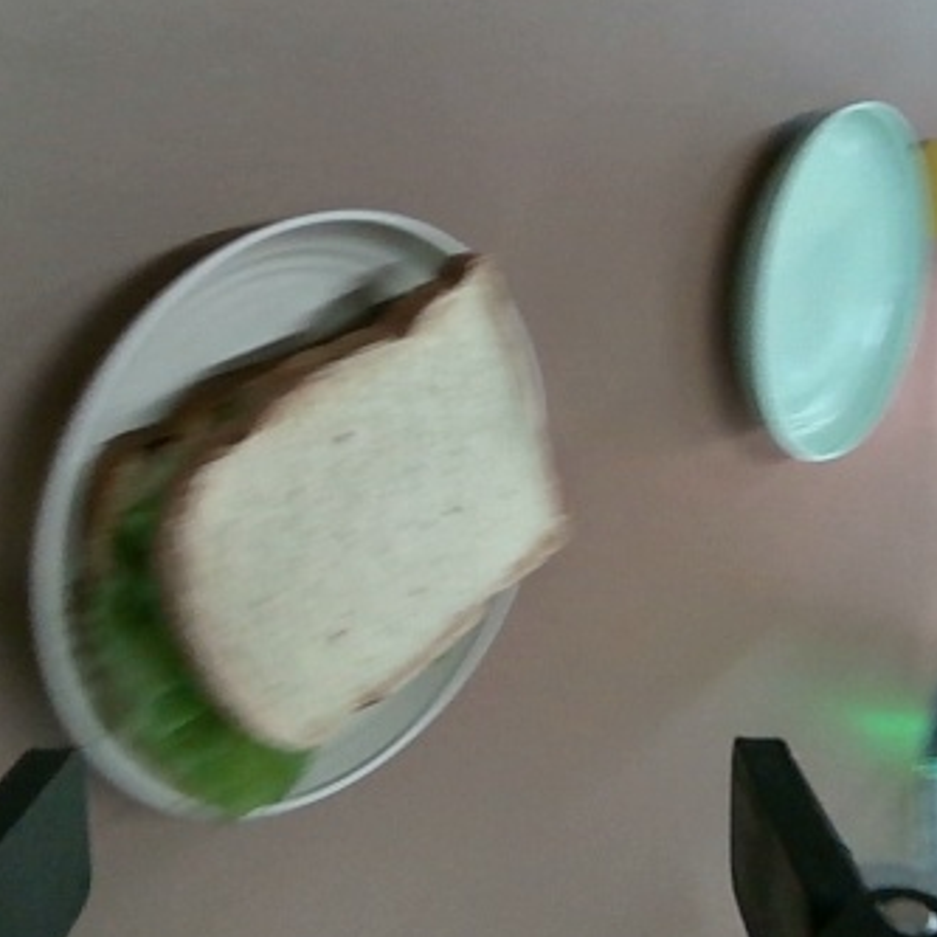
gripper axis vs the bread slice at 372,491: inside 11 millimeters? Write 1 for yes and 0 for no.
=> 0
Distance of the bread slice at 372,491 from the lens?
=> Somewhere near 331 millimeters.
